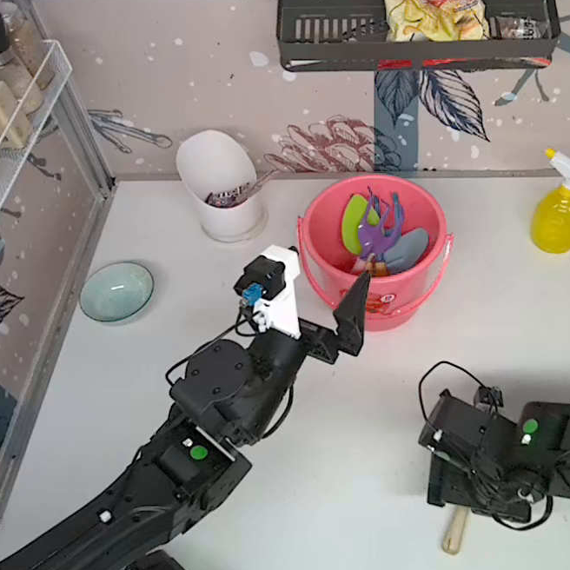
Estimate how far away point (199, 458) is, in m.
0.576
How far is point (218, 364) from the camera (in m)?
0.549
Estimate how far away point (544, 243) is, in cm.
112.6
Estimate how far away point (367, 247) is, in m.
0.988
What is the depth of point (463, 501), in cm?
72.4
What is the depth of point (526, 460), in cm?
58.1
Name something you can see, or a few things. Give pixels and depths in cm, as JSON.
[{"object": "green toy shovel yellow handle", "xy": [350, 221], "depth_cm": 99.8}, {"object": "purple toy rake pink handle", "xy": [383, 221], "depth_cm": 97.9}]
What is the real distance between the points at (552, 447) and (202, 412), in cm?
31.1
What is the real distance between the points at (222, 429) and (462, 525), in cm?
40.4
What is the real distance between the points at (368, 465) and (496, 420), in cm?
30.2
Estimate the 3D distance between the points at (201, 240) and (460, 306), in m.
0.470
